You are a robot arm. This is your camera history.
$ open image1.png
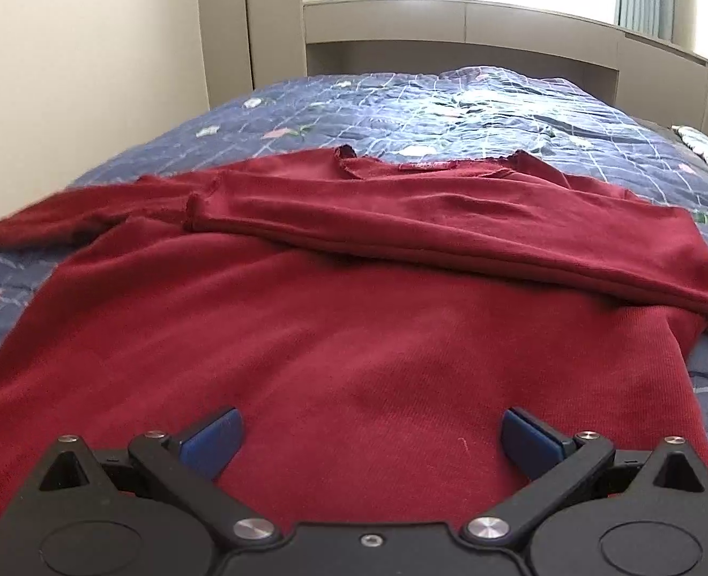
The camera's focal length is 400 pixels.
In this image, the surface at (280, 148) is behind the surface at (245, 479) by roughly 14.0 inches.
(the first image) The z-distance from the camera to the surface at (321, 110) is 26.7 inches.
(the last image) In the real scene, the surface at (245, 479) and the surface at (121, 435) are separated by 2.5 inches, point to point.
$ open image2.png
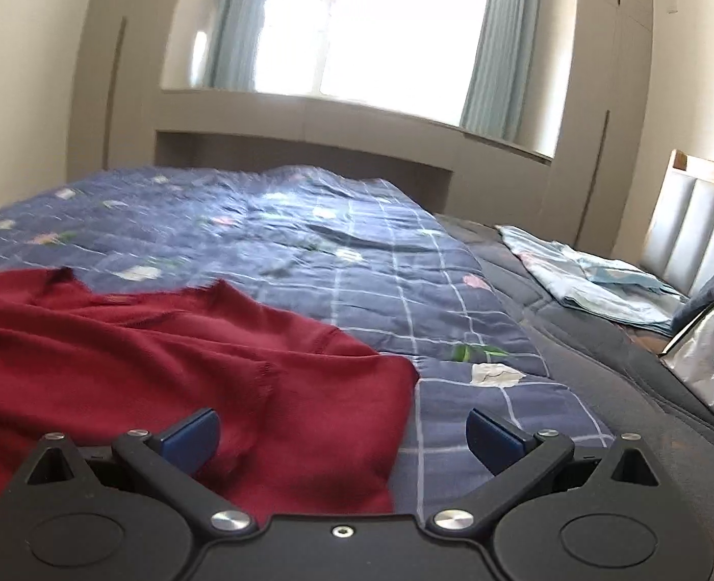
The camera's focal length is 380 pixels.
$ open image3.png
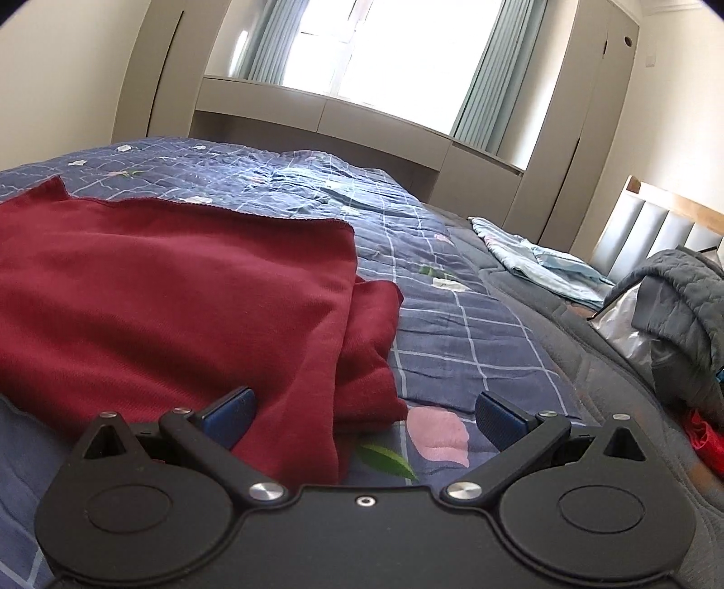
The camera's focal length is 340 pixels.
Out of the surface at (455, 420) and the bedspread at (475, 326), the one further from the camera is the bedspread at (475, 326).
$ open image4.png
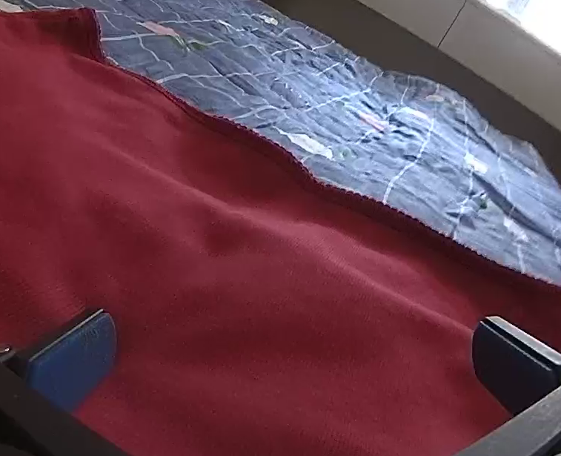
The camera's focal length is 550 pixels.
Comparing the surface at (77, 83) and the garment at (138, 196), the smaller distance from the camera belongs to the garment at (138, 196).
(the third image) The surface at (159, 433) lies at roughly 3.1 inches from the camera.
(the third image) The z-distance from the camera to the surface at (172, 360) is 5.7 inches.
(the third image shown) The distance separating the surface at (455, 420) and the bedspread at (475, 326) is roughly 5.3 inches.
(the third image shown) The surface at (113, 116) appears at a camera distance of 51.0 inches.
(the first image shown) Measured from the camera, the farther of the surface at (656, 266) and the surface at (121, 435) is the surface at (656, 266).
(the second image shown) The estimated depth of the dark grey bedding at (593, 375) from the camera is 15.6 inches.
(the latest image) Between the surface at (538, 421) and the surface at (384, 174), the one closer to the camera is the surface at (538, 421).
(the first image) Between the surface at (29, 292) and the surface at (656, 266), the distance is 18.1 inches.
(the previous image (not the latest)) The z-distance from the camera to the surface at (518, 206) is 69.9 inches.
